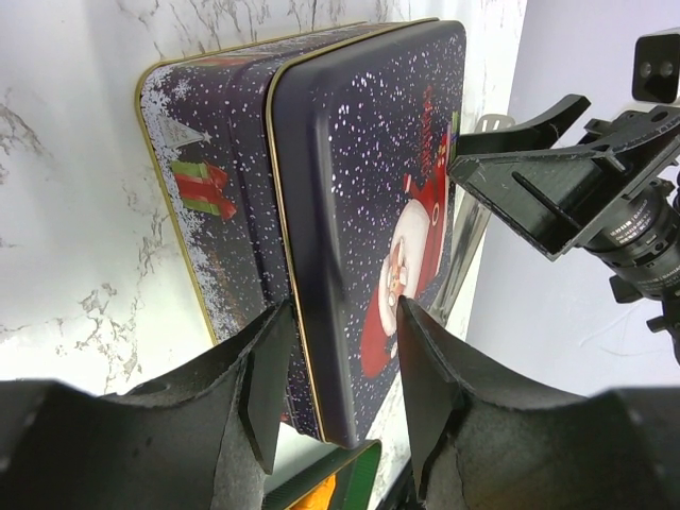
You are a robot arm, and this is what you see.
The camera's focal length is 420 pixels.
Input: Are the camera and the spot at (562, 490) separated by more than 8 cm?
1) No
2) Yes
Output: 1
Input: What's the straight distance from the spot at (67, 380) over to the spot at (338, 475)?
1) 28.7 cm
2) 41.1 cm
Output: 1
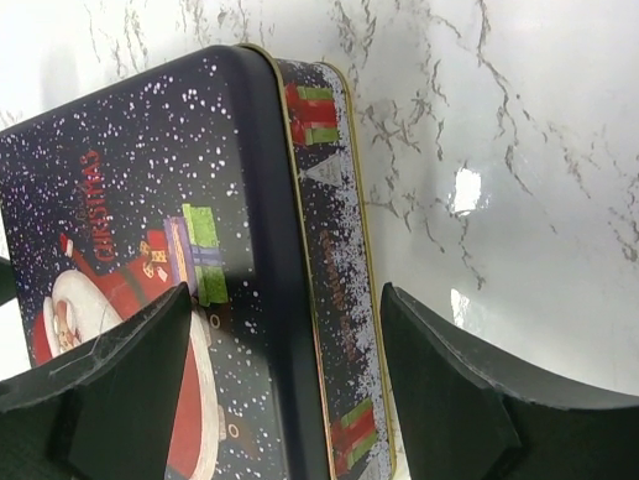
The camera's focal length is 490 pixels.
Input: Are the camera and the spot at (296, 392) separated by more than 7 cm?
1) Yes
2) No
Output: 1
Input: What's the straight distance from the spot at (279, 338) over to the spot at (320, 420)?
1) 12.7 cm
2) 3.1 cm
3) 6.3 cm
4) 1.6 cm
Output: 2
